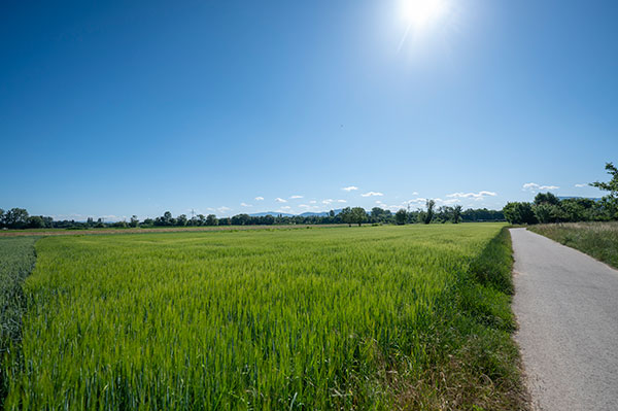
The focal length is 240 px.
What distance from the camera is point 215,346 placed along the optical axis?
2.22 metres

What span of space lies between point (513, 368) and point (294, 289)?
3.31 meters

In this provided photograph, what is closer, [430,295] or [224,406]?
[224,406]

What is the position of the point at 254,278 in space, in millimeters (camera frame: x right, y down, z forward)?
(-1250, 1691, 5496)

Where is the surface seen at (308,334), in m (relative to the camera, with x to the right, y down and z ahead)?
(-0.01, 1.42, 2.62)

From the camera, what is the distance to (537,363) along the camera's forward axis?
3.36m

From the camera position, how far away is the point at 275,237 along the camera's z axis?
27.3m

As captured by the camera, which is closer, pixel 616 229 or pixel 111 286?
pixel 111 286

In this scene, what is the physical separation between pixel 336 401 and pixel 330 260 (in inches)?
260

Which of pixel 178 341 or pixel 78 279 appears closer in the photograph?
pixel 178 341

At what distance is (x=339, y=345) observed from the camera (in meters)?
2.48

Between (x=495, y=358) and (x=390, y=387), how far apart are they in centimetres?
188

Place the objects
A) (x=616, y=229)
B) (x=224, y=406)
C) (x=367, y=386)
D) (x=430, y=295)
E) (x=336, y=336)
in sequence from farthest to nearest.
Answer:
(x=616, y=229) → (x=430, y=295) → (x=336, y=336) → (x=367, y=386) → (x=224, y=406)

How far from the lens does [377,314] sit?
317cm

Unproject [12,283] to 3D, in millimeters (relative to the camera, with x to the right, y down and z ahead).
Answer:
(-6501, 1718, 5219)

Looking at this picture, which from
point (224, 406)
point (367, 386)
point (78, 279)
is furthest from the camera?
point (78, 279)

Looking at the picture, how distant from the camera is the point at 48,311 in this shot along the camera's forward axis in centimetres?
343

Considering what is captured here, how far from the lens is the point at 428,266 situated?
6.98 metres

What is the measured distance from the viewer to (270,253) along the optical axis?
11.0 metres

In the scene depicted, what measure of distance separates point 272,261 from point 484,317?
20.0ft

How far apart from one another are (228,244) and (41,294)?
1332 cm

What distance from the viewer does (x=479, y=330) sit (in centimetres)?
377

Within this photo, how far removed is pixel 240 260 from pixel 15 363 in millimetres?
6881
